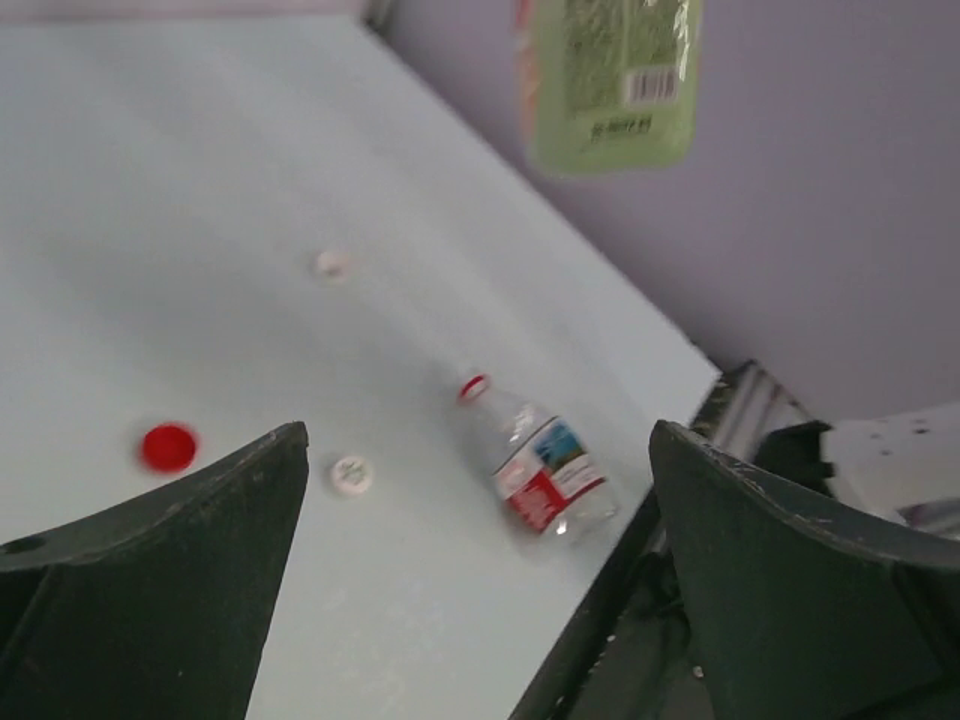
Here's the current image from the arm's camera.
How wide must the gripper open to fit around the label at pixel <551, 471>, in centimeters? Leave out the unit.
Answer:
7.2
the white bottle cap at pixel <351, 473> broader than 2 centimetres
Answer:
yep
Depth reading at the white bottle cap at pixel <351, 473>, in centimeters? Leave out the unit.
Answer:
43.0
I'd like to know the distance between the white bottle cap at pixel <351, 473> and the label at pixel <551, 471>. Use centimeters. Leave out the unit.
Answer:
15.2
